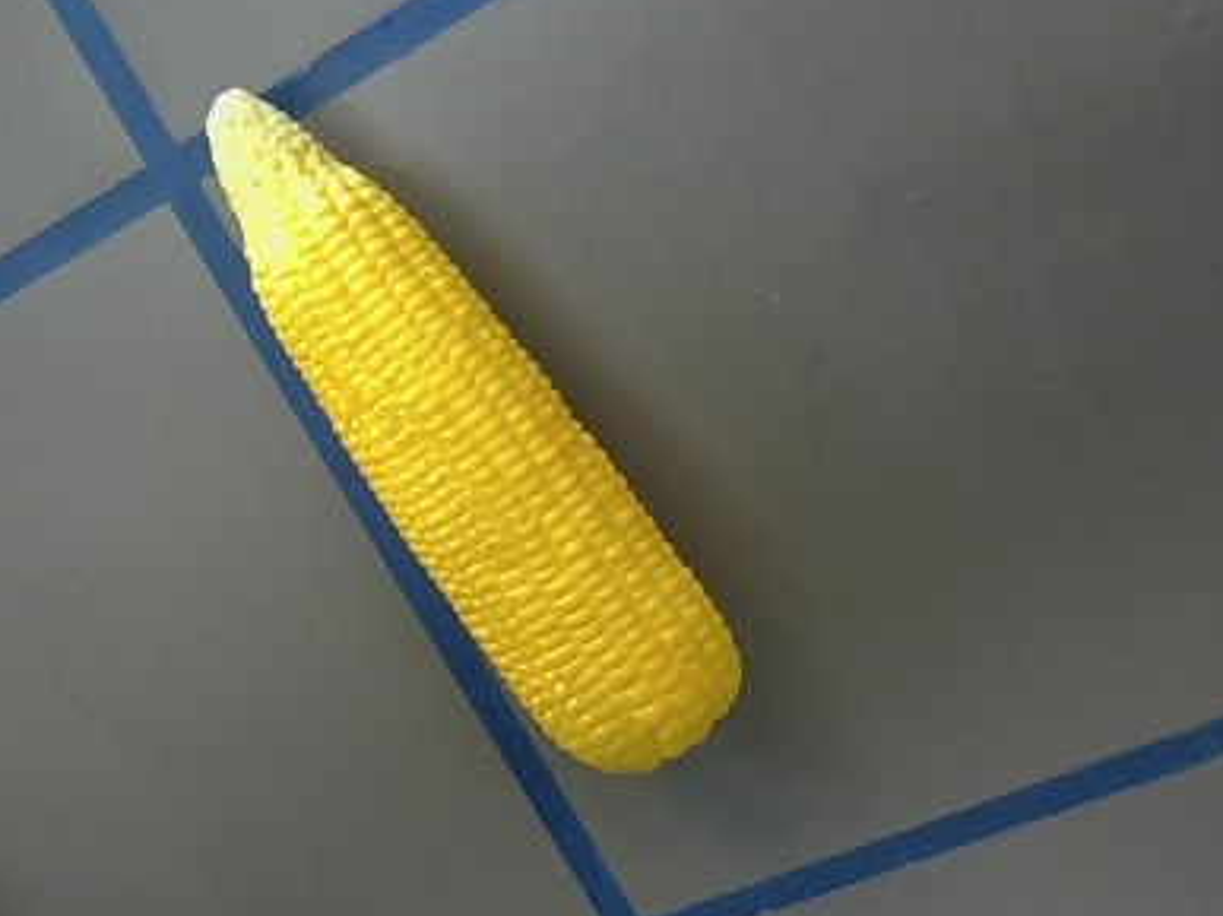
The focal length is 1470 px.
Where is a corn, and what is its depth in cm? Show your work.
Position in the image: (609, 641)
Edges: (225, 94), (682, 748)
Span in pixels = sqrt((682 - 225)^2 + (748 - 94)^2) = 798 px
True span ≈ 18.1 cm
Depth = focal length * true span / span in pixels = 1470 * 18.1 / 798 = 33.3 cm
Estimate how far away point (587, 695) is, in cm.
33.3
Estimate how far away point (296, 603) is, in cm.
39.3
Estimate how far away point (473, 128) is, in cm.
34.4
